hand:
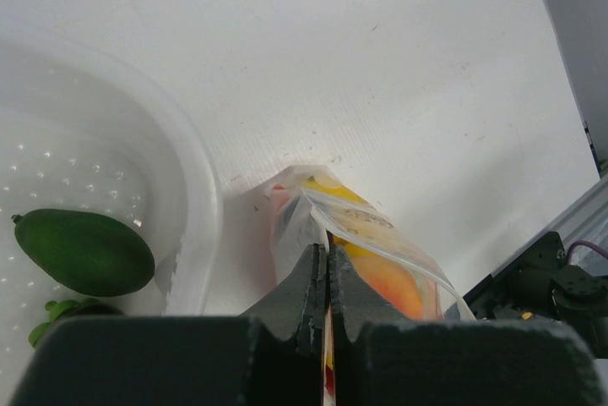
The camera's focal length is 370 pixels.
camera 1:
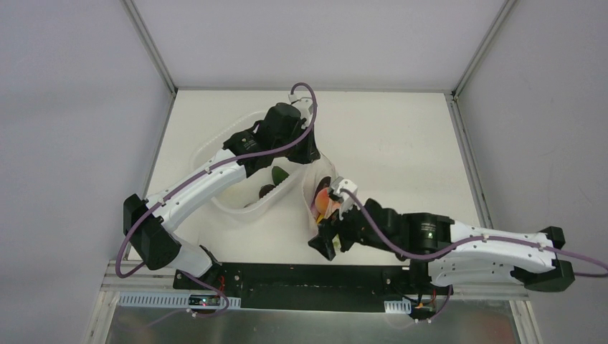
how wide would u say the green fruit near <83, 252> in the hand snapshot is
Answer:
around 6.1 centimeters
